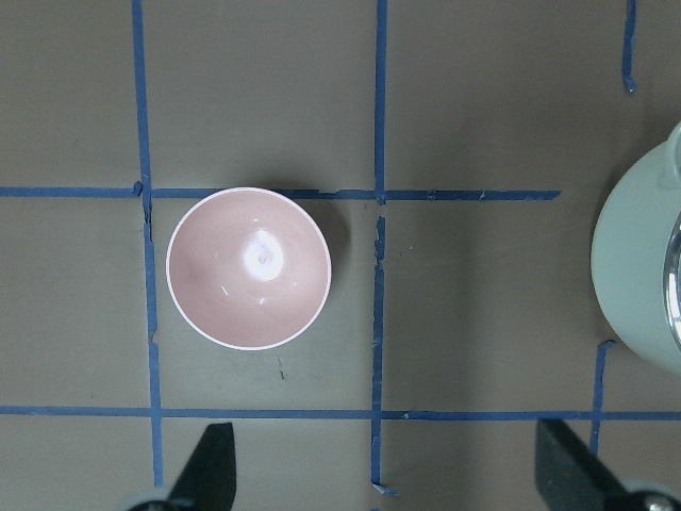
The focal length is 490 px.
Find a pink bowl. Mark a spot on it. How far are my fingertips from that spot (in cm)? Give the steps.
Where the fingertips would meet: pixel (381, 433), depth ≈ 16.0 cm
Pink bowl: pixel (249, 260), depth ≈ 50.9 cm
Forward = object depth - fingertip depth = 50.9 - 16.0 = 34.9 cm
Right of the fingertips ≈ -11.1 cm
Down from the fingertips ≈ -5.2 cm
Distance = √(forward² + right² + down²) = √(34.9² + (-11.1)² + (-5.2)²) = 37.0 cm
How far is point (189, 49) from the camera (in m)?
0.49
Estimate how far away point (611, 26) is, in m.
0.48
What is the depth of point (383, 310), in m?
0.52
